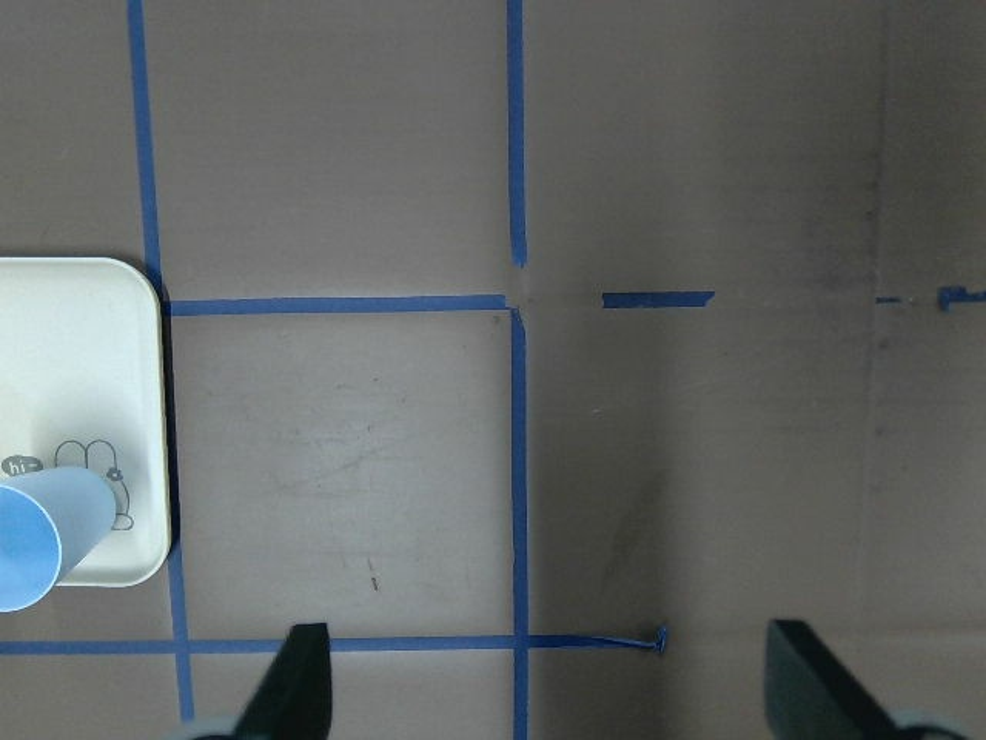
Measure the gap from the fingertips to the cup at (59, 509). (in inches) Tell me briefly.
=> Distance from the fingertips to the cup at (59, 509): 14.9 in.
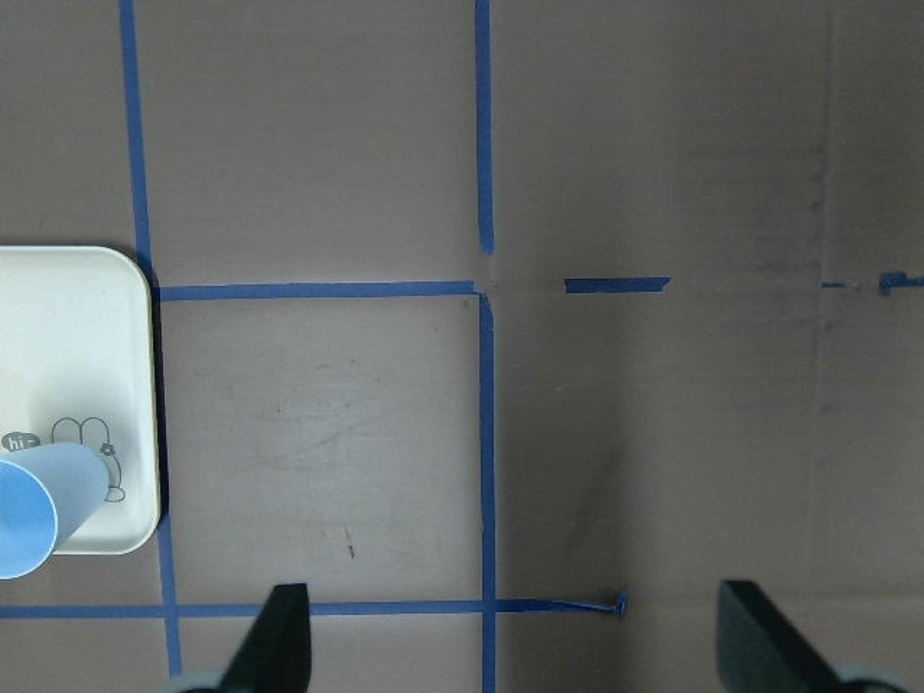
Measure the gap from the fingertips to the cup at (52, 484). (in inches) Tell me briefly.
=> Distance from the fingertips to the cup at (52, 484): 14.7 in.
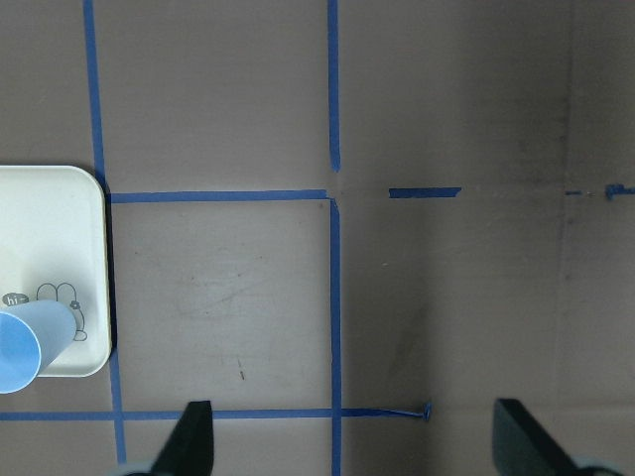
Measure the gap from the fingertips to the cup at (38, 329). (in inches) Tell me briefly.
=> Distance from the fingertips to the cup at (38, 329): 14.7 in.
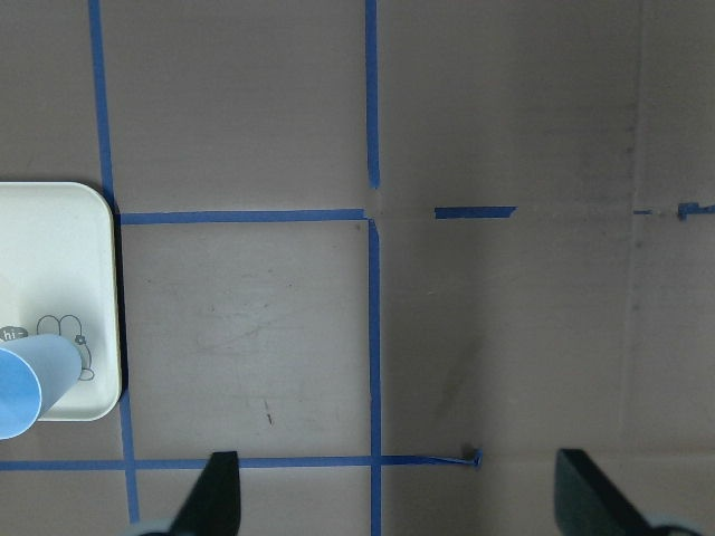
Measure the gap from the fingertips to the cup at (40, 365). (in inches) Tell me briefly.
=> Distance from the fingertips to the cup at (40, 365): 14.9 in.
